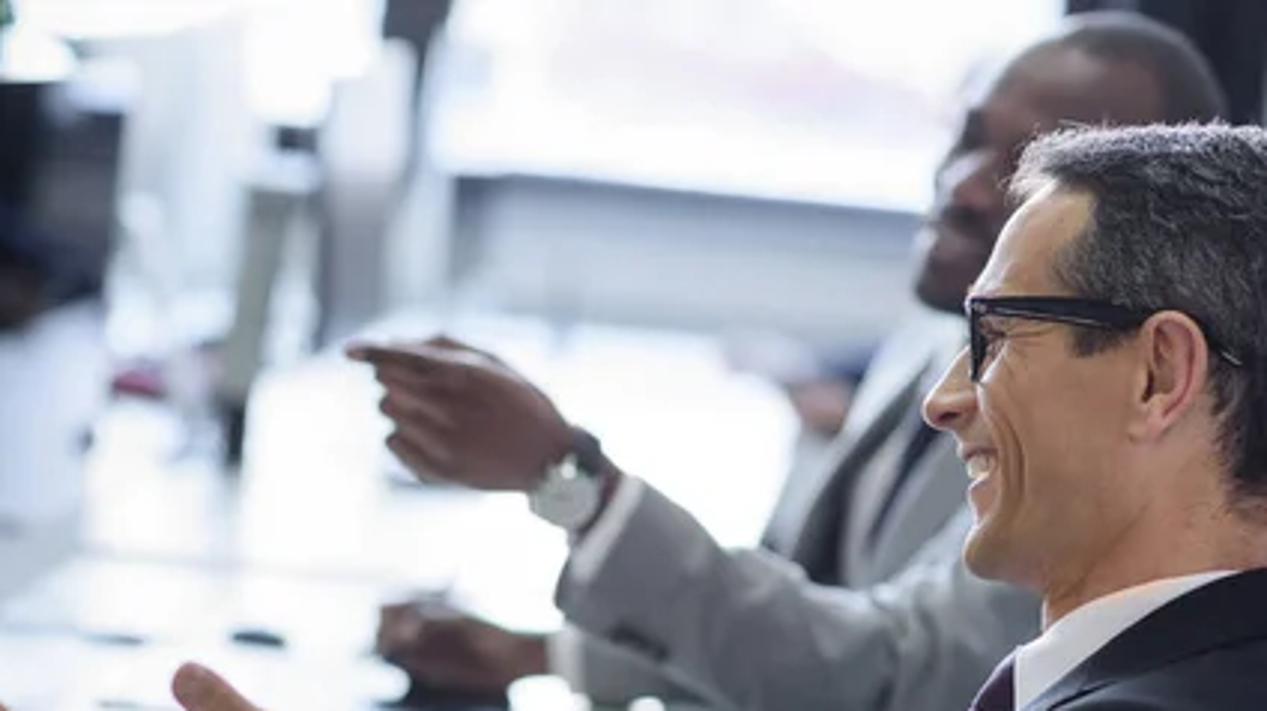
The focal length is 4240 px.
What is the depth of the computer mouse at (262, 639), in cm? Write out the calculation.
Opposite edges: (230, 634), (287, 641)
Actual span ≈ 4.8 cm
Apparent span = √((287 - 230)² + (641 - 634)²) = 57 px
Distance from the camera = focal length × actual span / apparent span = 4240 × 4.8 / 57 = 357.1 cm
